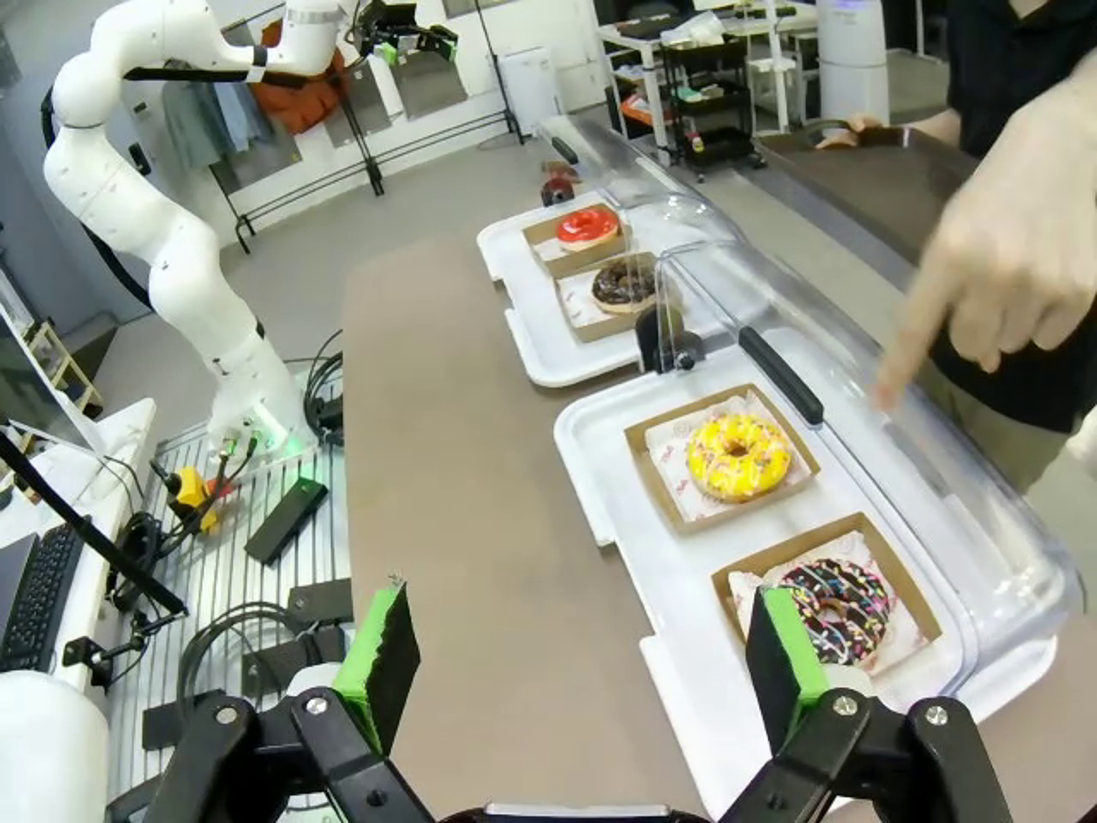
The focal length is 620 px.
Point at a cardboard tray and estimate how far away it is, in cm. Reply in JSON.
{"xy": [688, 527], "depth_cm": 52.7}
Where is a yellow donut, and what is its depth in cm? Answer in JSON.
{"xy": [741, 455], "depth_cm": 56.9}
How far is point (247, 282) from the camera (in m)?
3.52
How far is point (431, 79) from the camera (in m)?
3.84
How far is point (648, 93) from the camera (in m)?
2.91
